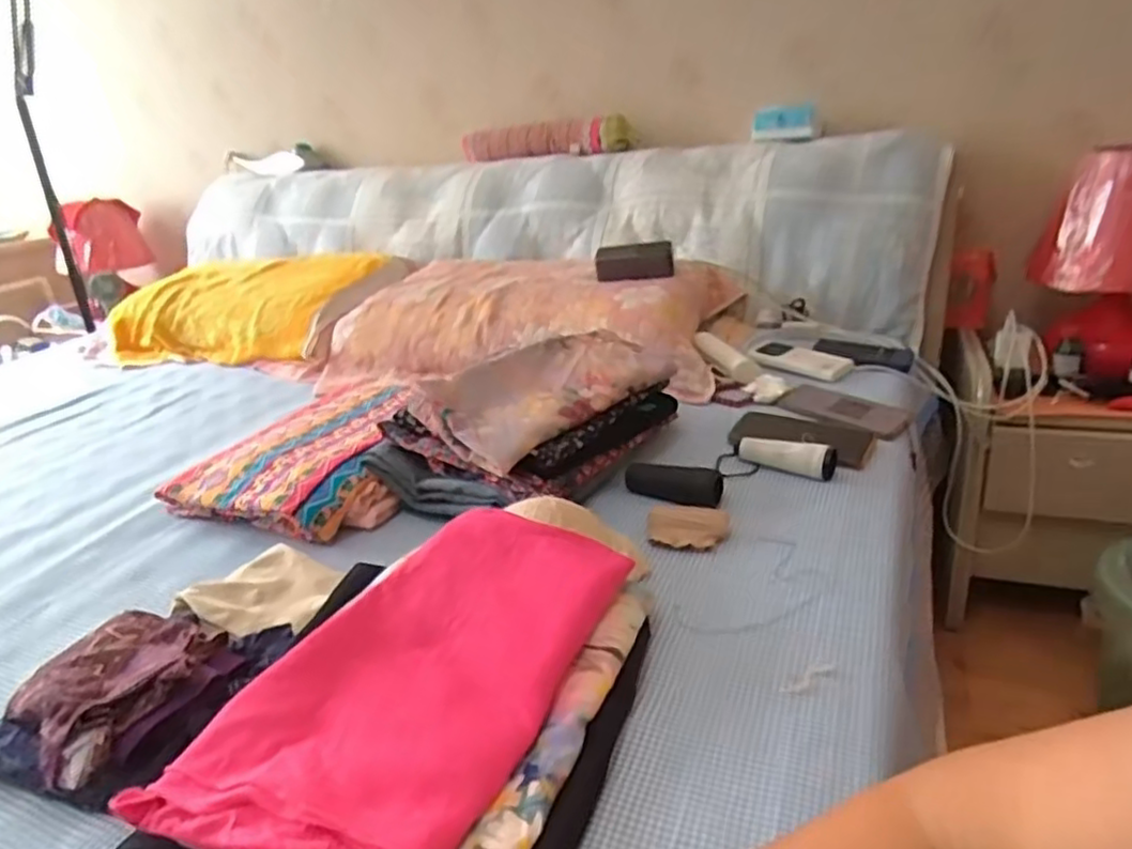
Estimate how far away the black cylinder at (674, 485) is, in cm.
76.9
